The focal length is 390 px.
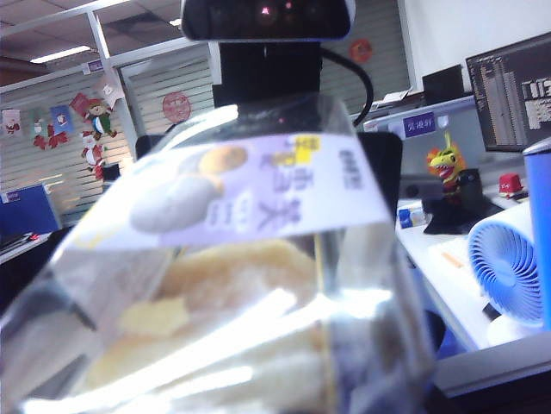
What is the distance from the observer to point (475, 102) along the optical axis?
4.533 feet

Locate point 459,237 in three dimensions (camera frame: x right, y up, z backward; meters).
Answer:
(0.545, -0.097, -1.199)

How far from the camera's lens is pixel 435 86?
2.016m

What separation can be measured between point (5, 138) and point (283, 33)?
12.383 feet

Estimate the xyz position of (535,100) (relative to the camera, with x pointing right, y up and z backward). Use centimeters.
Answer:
(73.8, 30.4, -113.4)

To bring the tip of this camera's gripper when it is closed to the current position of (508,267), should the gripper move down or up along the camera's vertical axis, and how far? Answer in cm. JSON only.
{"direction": "down", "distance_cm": 6.0}

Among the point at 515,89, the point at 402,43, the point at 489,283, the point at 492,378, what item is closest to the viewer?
the point at 492,378

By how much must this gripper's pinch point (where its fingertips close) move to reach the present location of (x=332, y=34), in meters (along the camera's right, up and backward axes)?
(0.032, 0.113, -0.079)

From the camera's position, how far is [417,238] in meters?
1.289

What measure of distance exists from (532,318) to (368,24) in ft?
8.736

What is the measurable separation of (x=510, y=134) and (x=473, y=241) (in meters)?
0.782

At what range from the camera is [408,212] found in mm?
1407

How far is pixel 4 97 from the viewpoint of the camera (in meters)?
3.172

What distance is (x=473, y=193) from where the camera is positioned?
1310 mm

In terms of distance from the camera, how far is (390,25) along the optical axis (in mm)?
2771

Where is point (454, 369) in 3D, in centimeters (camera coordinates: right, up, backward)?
(11.3, -10.7, -25.7)

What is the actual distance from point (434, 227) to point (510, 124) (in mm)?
401

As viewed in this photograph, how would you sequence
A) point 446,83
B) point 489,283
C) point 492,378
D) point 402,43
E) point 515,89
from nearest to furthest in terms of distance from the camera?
point 492,378 < point 489,283 < point 515,89 < point 446,83 < point 402,43

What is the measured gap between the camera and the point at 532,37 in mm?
1089

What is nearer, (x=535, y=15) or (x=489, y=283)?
(x=489, y=283)

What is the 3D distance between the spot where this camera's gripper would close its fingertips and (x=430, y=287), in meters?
1.010

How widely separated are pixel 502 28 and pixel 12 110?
345.4 centimetres

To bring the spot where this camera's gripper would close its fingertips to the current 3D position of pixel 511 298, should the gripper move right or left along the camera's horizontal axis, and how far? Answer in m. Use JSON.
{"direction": "right", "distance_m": 0.378}

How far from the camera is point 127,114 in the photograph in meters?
3.191

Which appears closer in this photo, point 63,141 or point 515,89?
point 515,89

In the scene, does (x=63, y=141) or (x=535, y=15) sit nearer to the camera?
(x=535, y=15)

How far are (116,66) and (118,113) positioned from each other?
0.394 m
